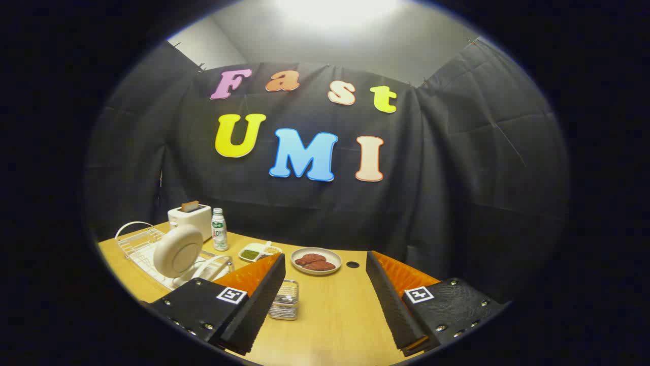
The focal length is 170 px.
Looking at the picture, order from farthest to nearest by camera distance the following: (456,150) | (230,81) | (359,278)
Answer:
(230,81), (456,150), (359,278)

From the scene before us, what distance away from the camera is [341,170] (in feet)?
2.870

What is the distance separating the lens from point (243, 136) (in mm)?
802

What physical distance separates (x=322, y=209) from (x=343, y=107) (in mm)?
688

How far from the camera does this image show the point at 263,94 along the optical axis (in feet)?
2.647

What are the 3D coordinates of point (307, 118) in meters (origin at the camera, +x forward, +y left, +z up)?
(0.846, 0.116, 0.458)

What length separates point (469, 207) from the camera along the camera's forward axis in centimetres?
53.4

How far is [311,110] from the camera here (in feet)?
2.781

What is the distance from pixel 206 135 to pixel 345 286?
3.710ft

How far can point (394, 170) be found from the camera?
901 mm

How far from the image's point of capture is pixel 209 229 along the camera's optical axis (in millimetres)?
585

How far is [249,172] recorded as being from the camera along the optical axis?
81.3 cm

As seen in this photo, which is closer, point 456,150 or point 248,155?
point 456,150

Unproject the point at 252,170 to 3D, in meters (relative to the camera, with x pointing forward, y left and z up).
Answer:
(0.815, 0.408, 0.117)

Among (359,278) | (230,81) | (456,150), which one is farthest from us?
(230,81)

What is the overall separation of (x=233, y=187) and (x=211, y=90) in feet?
2.839

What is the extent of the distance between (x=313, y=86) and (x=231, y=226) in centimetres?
107.3

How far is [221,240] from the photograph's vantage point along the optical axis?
50.9cm

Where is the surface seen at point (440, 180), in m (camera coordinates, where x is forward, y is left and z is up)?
(0.735, -0.589, 0.058)

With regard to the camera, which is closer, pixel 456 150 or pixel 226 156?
pixel 456 150

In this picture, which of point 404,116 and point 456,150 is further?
point 404,116

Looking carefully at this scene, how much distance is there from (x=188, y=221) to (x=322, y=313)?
0.556 metres

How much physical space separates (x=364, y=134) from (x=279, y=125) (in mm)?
483
